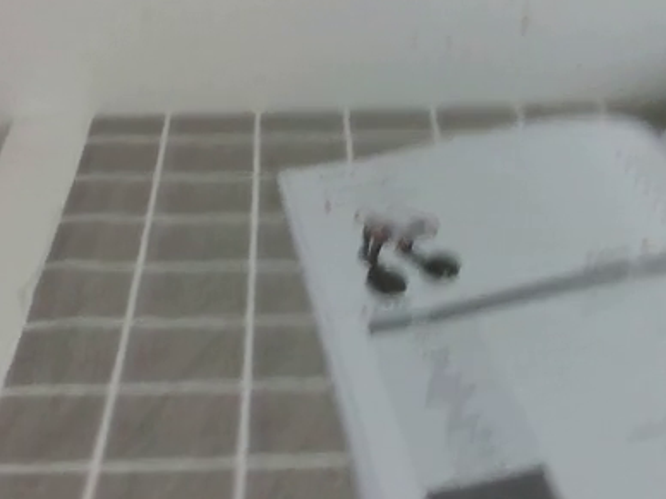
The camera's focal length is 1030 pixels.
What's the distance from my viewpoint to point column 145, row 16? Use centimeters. ~55.9 cm
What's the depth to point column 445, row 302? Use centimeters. ~44.1 cm
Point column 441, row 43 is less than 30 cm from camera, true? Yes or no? No
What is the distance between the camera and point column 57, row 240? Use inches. ~19.5 in
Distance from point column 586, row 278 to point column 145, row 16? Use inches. ~10.8 in
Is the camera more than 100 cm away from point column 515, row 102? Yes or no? No
